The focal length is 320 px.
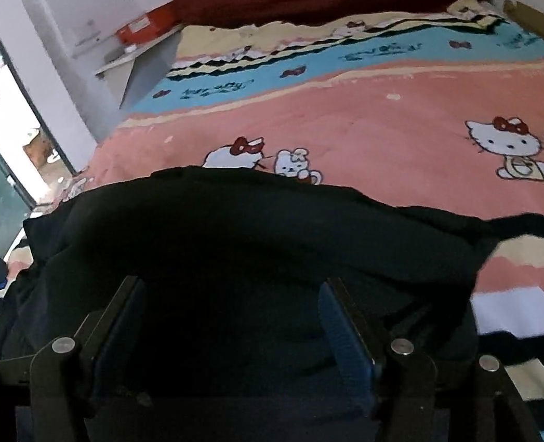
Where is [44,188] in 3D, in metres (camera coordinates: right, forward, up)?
(-1.644, 1.896, 0.212)

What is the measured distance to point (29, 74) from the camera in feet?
3.15

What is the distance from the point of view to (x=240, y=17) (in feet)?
4.00

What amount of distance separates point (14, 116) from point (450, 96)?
3.08 meters

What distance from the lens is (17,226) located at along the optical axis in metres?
1.61

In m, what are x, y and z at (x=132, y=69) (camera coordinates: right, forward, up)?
(-0.602, 1.202, 0.666)

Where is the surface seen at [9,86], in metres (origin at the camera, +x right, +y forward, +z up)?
(-2.336, 1.970, 1.188)

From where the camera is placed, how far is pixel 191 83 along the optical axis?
104.5 cm

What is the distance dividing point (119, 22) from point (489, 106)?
5.167 feet

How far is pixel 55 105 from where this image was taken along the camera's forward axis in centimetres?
107.4

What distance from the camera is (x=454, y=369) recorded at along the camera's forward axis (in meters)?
0.07

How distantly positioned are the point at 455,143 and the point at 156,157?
624 mm

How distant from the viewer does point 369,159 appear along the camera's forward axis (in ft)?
1.68

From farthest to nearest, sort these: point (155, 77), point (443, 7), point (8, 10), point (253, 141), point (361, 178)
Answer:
point (155, 77) > point (443, 7) > point (8, 10) > point (253, 141) > point (361, 178)

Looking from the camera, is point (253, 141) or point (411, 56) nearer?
point (253, 141)

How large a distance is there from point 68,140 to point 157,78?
52.5 centimetres

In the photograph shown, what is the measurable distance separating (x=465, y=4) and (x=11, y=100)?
3.32 meters

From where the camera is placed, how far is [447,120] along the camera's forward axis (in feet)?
1.76

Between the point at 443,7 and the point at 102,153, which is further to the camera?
the point at 443,7

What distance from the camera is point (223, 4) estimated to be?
1.19 meters

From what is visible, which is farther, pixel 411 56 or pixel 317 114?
pixel 411 56

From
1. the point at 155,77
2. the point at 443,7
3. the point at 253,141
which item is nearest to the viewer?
the point at 253,141

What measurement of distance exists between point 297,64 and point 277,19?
1.578 feet
